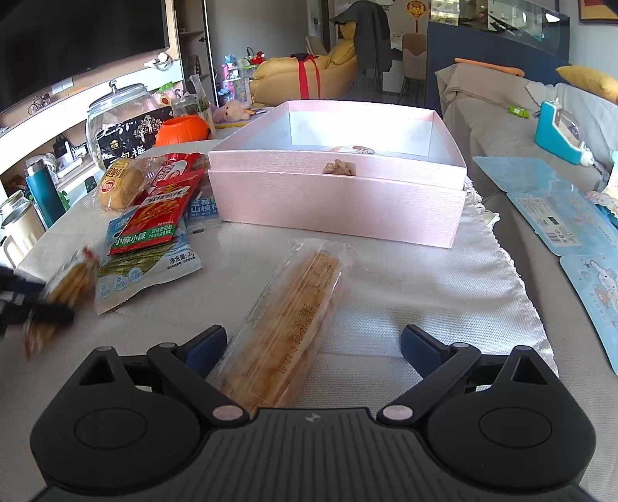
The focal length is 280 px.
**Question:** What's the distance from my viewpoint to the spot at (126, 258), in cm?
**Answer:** ~19.2 cm

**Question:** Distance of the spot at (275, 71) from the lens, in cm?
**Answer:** ~148.4 cm

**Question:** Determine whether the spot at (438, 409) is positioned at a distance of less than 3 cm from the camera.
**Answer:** No

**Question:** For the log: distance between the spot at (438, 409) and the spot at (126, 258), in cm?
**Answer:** ~22.4 cm

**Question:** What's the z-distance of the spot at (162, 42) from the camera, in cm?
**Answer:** ~162.5 cm

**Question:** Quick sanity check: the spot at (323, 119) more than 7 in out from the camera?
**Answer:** Yes

